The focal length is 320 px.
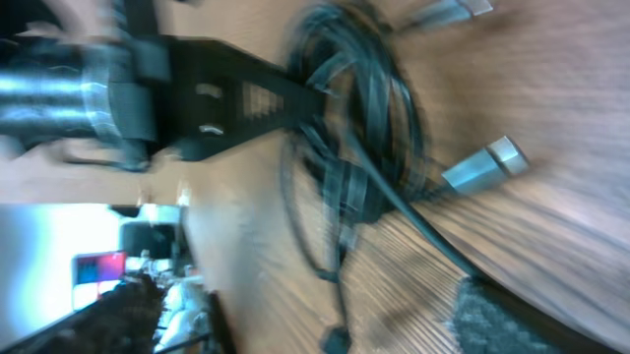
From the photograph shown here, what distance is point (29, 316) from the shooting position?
109.99 inches

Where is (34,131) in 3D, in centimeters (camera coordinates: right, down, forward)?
(-15.9, -2.5, 18.1)

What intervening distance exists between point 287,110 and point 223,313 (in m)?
0.453

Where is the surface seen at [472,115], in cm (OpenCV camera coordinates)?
(7.6, -2.8, 15.1)

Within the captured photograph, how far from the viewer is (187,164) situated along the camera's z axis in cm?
89.9

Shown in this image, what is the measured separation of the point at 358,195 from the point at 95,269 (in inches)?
124.39

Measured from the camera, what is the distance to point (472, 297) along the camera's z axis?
0.088 metres

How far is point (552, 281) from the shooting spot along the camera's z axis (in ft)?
0.394

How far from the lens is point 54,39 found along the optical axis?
178 mm

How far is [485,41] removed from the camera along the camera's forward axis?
0.145 m

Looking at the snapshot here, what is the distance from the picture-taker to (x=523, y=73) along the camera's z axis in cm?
13.1

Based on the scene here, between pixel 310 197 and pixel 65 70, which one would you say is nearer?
pixel 65 70

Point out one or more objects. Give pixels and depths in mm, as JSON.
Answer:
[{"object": "silver plug", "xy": [488, 161], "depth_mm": 133}]

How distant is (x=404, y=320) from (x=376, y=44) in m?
0.150

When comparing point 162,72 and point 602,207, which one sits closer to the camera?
point 602,207

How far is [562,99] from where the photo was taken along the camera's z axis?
0.119 m

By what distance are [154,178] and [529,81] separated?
2.958 ft

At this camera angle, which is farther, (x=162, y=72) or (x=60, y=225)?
(x=60, y=225)
